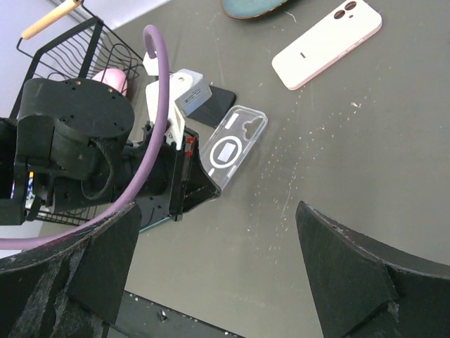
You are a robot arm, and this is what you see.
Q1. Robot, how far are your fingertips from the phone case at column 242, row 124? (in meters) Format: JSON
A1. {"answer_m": 0.318}

